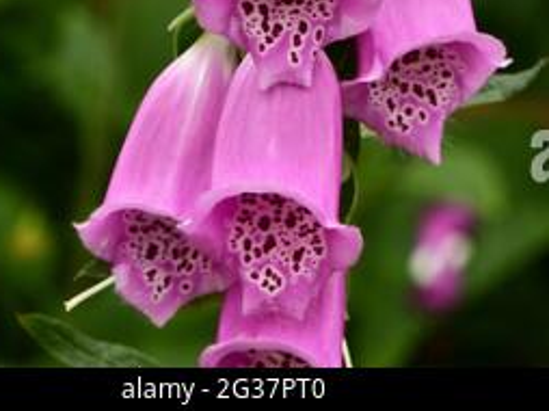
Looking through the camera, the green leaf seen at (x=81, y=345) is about 52.8 cm away.
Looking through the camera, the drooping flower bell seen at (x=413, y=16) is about 50.5 cm away.
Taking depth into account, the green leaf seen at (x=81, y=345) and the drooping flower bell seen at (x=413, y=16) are 8.0 cm apart.
